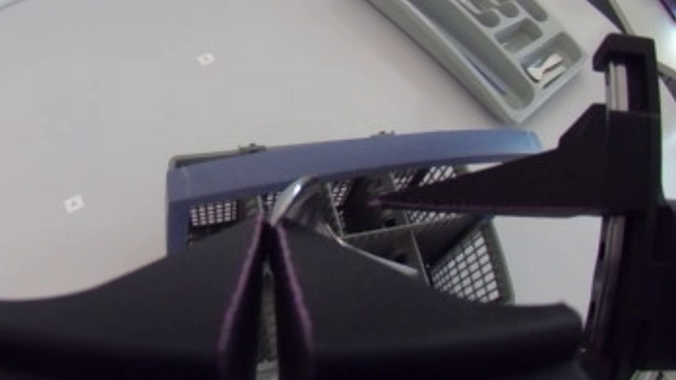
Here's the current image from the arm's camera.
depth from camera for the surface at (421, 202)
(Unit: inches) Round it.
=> 6 inches.
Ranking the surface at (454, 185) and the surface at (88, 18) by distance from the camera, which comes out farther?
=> The surface at (88, 18).
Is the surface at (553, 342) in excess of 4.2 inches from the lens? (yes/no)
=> No.
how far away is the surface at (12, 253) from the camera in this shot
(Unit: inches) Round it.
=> 13 inches.
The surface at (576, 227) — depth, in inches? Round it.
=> 19 inches.
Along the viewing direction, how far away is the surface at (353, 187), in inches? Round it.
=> 15 inches.
